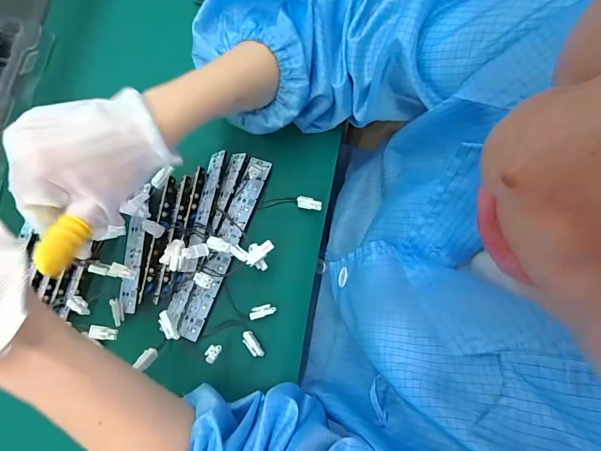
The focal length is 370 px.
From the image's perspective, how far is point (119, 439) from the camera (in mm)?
240

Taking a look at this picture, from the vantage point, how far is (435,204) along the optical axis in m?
0.268

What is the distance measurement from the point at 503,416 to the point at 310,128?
0.302 m

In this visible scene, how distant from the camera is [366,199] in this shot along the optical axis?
1.551 feet

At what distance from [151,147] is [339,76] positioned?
0.595 feet

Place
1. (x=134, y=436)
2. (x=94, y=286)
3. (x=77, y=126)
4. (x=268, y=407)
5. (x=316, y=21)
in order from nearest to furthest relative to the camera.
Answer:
(x=77, y=126) → (x=134, y=436) → (x=268, y=407) → (x=316, y=21) → (x=94, y=286)

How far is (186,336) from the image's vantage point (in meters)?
0.353

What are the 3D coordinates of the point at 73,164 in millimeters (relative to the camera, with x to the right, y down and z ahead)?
(-133, -36, 211)

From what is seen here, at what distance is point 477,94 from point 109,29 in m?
0.663

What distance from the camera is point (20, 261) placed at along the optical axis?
218mm

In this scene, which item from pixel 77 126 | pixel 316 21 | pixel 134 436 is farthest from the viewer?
pixel 316 21

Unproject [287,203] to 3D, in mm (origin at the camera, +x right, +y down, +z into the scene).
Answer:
(-14, -24, 395)

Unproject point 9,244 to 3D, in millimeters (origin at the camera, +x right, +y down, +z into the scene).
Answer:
(-179, 12, 219)

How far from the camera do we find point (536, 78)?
240 millimetres

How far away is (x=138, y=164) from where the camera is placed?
0.236m

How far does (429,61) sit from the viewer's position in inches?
11.78

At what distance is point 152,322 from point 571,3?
1.265ft

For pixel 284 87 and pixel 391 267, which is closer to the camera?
pixel 391 267

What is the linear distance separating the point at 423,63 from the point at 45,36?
0.403m

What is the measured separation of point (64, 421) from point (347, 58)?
34.3 cm

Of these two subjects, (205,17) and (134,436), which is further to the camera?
(205,17)

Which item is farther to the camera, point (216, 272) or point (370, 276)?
point (216, 272)

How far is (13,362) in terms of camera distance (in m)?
0.202
